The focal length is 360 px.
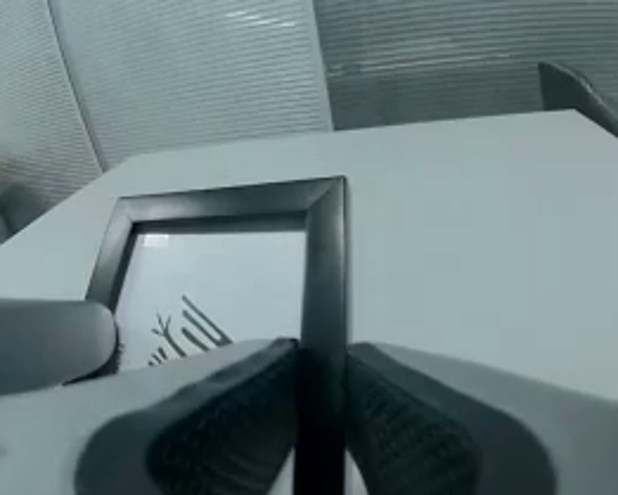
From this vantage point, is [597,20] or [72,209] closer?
[72,209]

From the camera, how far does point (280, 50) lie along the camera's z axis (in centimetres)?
112.2

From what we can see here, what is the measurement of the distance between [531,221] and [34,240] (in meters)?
0.751

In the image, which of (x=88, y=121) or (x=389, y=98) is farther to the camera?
(x=88, y=121)

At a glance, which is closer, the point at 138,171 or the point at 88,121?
the point at 138,171

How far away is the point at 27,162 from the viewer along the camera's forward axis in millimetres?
1716

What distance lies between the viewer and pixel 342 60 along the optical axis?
1.106 m

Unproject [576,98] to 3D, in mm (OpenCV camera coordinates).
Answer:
(563, -287, 596)

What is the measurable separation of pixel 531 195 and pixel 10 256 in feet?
2.585

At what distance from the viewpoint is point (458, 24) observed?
37.82 inches

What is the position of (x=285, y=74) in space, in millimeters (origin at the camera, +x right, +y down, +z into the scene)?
(-88, -612, 1174)

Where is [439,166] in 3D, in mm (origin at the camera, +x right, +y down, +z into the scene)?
(193, -114, 500)

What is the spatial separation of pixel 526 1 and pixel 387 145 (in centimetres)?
85.9

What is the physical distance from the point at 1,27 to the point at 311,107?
1.652m

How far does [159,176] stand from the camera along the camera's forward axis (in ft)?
2.258

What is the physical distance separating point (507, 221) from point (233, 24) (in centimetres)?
115.7

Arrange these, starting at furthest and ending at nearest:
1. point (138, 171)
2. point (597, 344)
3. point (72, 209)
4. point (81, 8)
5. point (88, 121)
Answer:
point (88, 121) → point (81, 8) → point (138, 171) → point (72, 209) → point (597, 344)

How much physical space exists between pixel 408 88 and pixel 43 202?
2.104 metres

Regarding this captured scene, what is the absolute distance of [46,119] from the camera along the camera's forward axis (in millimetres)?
1508

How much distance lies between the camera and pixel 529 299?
0.283m

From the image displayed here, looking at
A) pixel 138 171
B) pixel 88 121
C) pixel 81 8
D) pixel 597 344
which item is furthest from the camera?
pixel 88 121

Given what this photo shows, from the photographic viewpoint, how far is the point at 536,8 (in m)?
0.871

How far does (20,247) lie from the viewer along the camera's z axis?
0.537 m
